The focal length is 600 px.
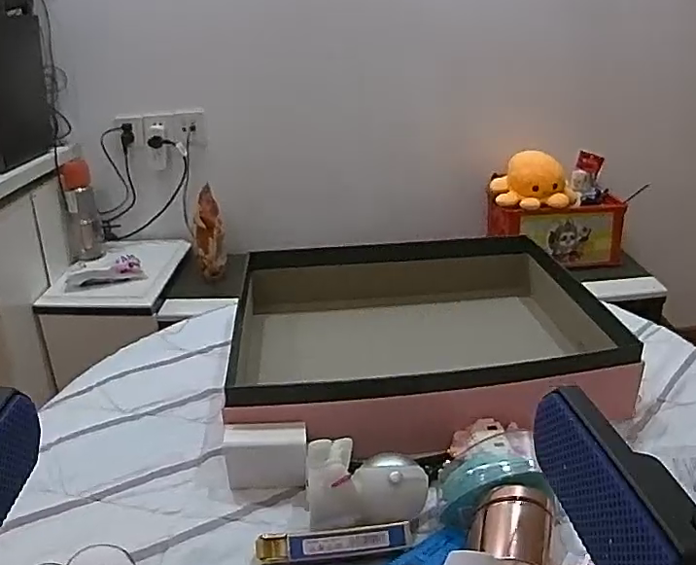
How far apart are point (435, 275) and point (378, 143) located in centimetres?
97.0

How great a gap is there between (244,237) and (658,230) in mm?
1194

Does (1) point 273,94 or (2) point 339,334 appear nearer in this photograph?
(2) point 339,334

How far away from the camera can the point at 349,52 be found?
139.3 centimetres

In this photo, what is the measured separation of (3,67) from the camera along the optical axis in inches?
44.64

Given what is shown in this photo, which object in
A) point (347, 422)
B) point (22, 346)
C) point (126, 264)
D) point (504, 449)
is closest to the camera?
point (504, 449)

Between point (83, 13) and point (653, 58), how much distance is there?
5.040 ft

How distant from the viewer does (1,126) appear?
1.15 metres

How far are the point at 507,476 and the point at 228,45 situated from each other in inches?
52.43

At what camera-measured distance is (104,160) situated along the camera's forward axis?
57.73 inches

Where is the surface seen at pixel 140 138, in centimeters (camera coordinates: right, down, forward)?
(-53.3, -36.7, 144.8)

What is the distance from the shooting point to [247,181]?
1508mm

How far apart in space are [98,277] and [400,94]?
85.7 cm

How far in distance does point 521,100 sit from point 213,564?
4.633 ft

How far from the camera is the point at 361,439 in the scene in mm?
364

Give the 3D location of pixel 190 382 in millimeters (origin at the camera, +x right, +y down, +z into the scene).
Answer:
(-121, 79, 451)

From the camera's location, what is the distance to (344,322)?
1.749 feet

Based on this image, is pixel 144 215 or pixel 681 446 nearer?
pixel 681 446

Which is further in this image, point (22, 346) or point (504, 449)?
point (22, 346)

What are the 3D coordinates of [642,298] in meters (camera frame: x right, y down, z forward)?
(0.674, 0.049, 1.256)

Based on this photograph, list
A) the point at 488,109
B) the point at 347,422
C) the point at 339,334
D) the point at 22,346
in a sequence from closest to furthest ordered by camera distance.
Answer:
the point at 347,422
the point at 339,334
the point at 22,346
the point at 488,109

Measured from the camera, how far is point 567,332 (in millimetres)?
480

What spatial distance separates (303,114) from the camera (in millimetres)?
1448
